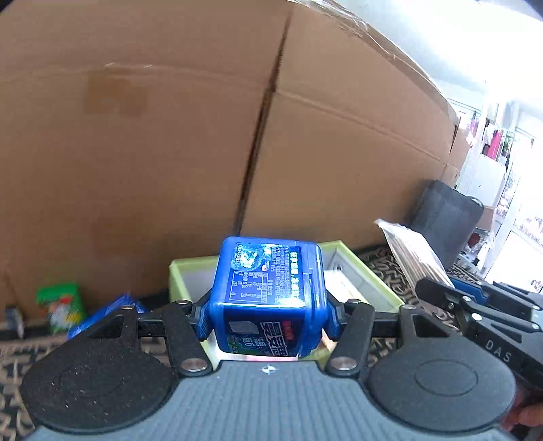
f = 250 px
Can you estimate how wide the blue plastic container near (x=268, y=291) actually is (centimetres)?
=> 5.3 cm, roughly.
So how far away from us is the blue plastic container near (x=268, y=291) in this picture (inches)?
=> 4.4 in or so.
